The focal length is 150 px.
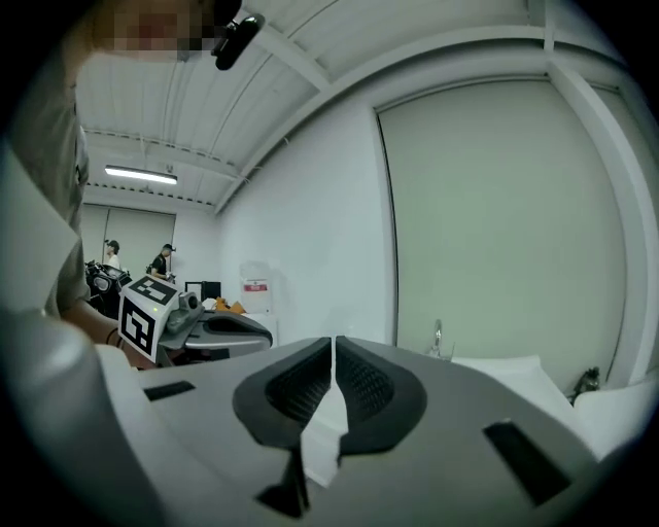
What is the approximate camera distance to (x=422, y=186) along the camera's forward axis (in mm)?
805

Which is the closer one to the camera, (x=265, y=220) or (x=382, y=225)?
(x=382, y=225)

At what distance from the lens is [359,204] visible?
3.011 feet

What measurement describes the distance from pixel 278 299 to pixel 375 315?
96.4cm

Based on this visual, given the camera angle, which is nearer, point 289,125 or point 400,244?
point 400,244

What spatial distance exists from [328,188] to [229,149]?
186.6 cm

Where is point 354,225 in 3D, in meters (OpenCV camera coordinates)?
(0.148, -0.229, 0.935)

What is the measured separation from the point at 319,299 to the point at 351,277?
30.4 cm

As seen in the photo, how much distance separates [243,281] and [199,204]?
3.534 m

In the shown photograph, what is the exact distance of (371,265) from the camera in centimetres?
85.4

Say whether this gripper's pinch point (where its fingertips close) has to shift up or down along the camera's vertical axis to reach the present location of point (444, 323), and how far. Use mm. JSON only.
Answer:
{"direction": "down", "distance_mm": 274}

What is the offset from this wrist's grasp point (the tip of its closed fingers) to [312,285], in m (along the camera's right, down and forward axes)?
(-0.127, 0.113, 1.030)

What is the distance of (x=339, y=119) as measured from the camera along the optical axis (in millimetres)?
1056

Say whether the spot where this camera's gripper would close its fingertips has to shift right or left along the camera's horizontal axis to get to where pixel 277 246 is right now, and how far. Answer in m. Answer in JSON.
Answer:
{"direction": "left", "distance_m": 0.514}

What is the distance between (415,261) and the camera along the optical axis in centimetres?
83.0

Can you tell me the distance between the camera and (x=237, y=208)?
2500mm

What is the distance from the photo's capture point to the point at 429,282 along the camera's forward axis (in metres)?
0.771

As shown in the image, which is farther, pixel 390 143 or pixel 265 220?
pixel 265 220

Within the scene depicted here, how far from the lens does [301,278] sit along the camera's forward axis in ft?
4.021

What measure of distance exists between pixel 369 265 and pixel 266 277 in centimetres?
95.1

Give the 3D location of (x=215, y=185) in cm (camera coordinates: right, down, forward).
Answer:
(-230.9, -155.8, 252.5)

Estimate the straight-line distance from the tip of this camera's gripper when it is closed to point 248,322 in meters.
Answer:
0.131

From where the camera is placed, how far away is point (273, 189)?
1635 millimetres

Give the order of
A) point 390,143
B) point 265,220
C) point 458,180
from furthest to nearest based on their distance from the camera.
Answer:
point 265,220 → point 390,143 → point 458,180

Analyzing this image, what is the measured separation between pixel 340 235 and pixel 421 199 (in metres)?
0.550

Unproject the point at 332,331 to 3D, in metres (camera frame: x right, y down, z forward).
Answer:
(0.009, 0.461, 0.991)

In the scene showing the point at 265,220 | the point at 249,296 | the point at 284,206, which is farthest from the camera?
the point at 265,220
